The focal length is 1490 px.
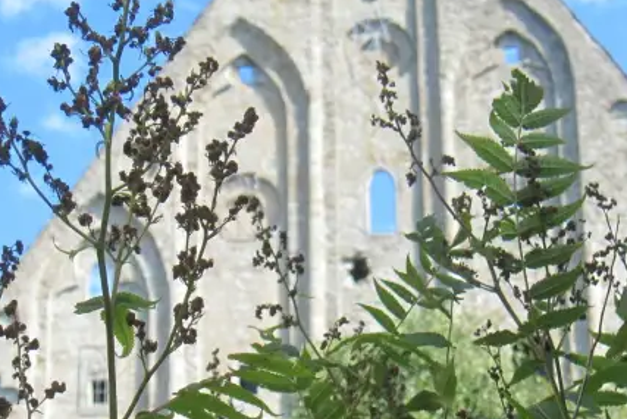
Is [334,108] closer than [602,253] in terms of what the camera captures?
No

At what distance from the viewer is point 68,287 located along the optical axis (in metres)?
19.6

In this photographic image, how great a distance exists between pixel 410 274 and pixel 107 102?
1.96 feet

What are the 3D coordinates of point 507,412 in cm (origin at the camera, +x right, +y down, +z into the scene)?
(27, 28, 203)

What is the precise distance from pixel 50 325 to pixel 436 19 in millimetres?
6684

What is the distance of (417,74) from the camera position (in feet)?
67.5

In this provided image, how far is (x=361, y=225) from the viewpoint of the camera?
19.6m

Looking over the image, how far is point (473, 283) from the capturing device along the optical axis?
1.99 m

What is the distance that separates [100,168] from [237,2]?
4.12m

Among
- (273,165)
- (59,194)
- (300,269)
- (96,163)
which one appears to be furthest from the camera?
(273,165)

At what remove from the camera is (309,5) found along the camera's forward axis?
68.1 feet

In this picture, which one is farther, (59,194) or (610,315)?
(610,315)

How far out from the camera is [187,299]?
1.80 metres

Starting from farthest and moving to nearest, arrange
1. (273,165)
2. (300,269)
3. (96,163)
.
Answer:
(273,165)
(96,163)
(300,269)

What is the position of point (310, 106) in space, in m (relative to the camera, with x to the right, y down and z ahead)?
(-0.04, -1.40, 20.35)

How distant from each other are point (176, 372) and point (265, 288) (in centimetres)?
155

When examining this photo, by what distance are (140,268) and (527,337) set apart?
17961 mm

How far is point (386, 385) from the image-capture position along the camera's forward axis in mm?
2063

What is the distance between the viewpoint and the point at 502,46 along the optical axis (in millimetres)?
20333

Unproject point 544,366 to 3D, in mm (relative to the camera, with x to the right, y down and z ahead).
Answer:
(310, 211, 1990)

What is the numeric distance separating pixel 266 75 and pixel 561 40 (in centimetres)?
405

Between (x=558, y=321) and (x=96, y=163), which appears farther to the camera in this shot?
(x=96, y=163)

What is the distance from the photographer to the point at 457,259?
7.68 feet
